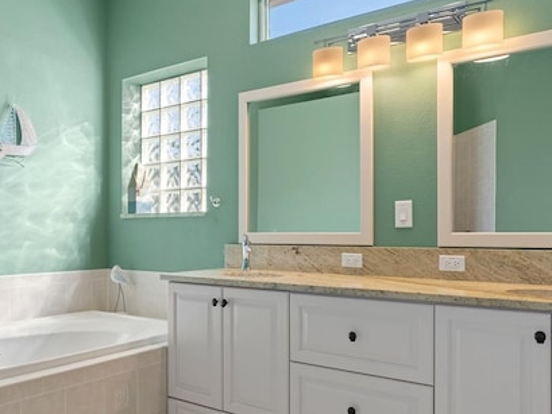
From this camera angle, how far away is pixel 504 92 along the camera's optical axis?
2.23 metres

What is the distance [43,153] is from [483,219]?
271 cm

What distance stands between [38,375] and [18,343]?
0.95 m

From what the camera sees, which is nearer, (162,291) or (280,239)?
(280,239)

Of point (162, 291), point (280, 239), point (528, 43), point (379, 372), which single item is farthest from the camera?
point (162, 291)

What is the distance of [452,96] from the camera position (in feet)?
7.61

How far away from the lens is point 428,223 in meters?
2.35

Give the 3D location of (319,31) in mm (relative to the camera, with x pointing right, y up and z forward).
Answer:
(233, 950, 2753)

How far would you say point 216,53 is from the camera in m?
3.17

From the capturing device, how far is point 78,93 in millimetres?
3524

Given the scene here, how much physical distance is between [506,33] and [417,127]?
21.0 inches

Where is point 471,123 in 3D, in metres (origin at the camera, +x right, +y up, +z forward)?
(0.89, 0.38, 2.29)

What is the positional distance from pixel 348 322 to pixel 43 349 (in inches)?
78.4

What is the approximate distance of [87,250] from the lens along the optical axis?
3534 mm

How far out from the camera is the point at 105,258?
12.0ft

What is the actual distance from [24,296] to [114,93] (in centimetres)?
160

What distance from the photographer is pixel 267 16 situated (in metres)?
3.08

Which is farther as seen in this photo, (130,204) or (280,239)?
(130,204)

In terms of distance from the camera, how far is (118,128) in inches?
145

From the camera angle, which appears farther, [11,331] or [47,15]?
[47,15]

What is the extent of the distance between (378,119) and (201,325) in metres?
1.35

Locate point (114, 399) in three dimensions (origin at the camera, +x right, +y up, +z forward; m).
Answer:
(-0.76, -0.91, 2.24)

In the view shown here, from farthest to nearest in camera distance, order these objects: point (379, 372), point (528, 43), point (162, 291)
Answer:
point (162, 291) → point (528, 43) → point (379, 372)
